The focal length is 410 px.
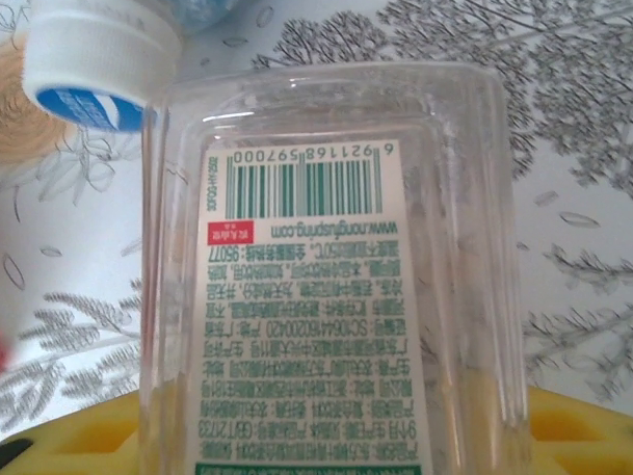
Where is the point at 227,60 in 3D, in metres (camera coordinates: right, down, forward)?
(-0.028, -0.055, 0.126)

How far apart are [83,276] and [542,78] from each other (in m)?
0.145

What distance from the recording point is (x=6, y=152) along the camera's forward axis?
0.134 meters

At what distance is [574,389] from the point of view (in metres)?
0.098

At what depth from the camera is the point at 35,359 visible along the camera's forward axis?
0.121 m

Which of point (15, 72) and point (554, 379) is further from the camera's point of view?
point (15, 72)

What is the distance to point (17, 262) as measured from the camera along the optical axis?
0.127 metres

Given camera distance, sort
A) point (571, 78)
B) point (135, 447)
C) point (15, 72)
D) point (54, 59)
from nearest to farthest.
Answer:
point (135, 447), point (54, 59), point (571, 78), point (15, 72)

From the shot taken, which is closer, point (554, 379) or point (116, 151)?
point (554, 379)

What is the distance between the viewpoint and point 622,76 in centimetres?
10.7

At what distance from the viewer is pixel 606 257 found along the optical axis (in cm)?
10.1

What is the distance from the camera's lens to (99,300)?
0.121m

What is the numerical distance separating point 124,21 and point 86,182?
2.42 inches

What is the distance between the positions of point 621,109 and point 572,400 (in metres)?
0.081

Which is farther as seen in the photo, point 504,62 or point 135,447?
point 504,62

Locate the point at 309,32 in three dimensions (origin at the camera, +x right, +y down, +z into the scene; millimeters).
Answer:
(-2, -63, 123)

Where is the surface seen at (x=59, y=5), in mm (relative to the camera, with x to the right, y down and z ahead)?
(-52, -47, 82)

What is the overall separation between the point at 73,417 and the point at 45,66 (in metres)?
0.068

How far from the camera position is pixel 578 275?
10.1 centimetres

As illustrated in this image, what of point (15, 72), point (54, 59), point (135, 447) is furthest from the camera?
point (15, 72)

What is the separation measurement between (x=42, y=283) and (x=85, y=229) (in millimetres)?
21

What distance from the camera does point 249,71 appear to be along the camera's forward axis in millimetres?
123

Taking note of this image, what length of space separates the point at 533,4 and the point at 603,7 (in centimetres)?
1.8
